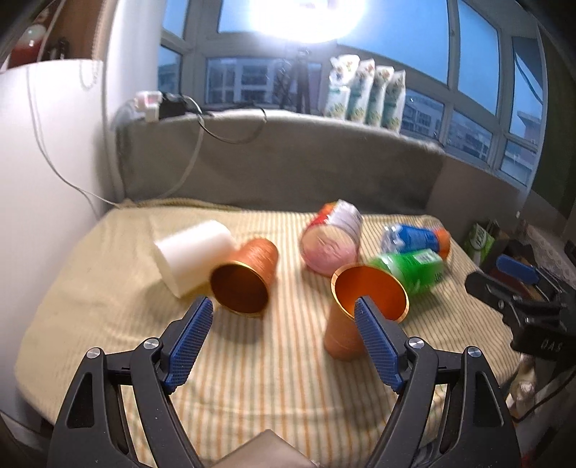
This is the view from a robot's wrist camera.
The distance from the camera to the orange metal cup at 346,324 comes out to 165 mm.
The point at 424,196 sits 531 mm from the camera.
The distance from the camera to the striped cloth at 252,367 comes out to 192 mm.
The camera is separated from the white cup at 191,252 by 240 mm.
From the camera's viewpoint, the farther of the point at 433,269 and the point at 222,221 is the point at 222,221.
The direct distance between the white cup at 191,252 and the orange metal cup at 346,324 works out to 181 mm.
